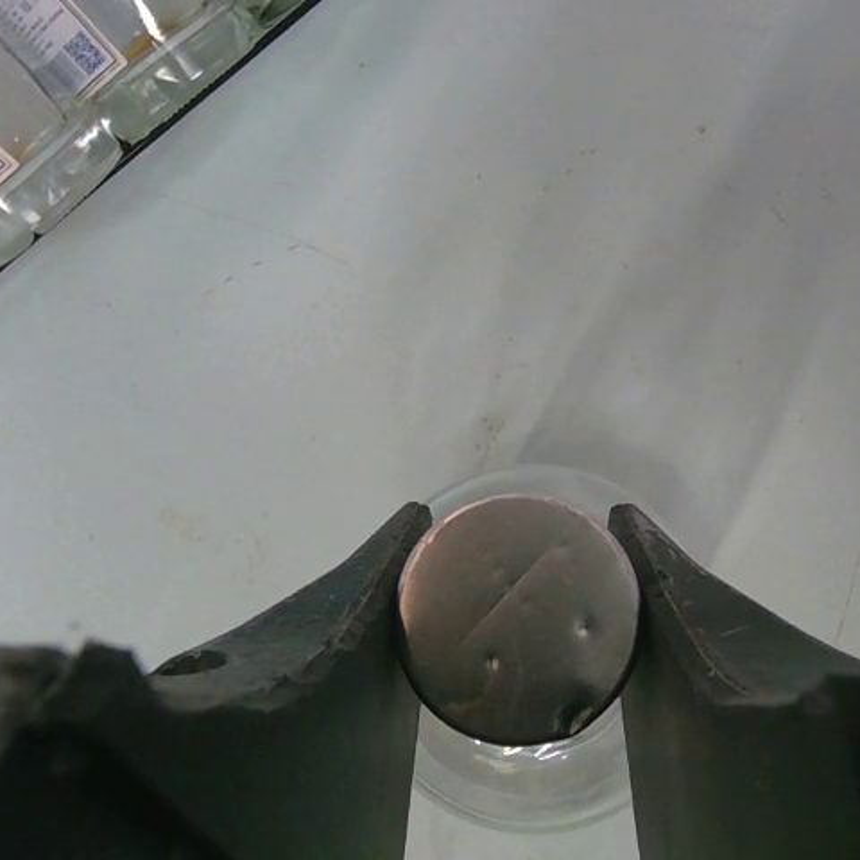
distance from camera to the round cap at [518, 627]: 97 mm
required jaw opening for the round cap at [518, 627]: 30 mm
